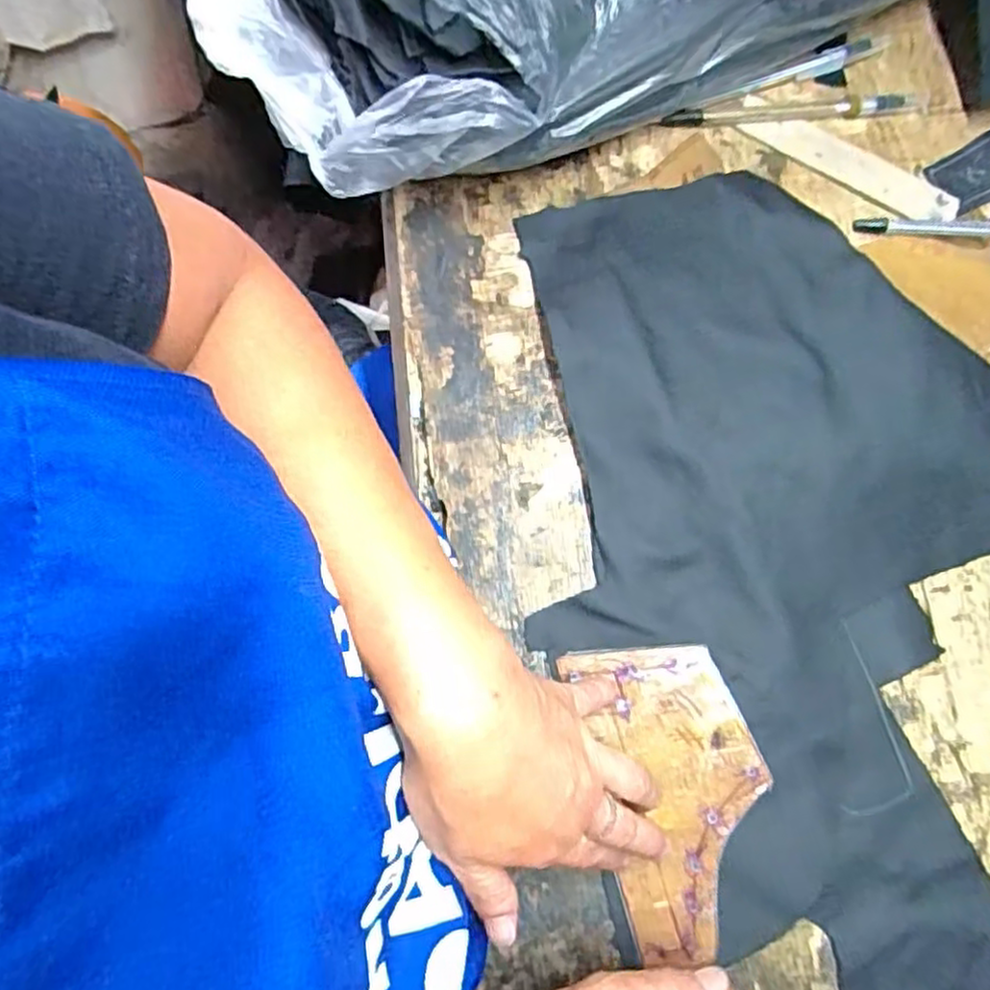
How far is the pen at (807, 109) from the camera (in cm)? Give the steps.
Opposite edges: (662, 119), (919, 104)
Actual span across the view ~ 14.9 cm
Span in pixels = sqrt((919 - 662)**2 + (119 - 104)**2) = 257 px
Focal length ~ 710 px
Depth = focal length * actual span / span in pixels = 710 * 14.9 / 257 = 41.2 cm
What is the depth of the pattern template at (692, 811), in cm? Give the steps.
Opposite edges: (625, 650), (714, 962)
Actual span across the view ~ 15.5 cm
Span in pixels = sqrt((714 - 625)**2 + (962 - 650)**2) = 324 px
Depth = focal length * actual span / span in pixels = 710 * 15.5 / 324 = 34.0 cm
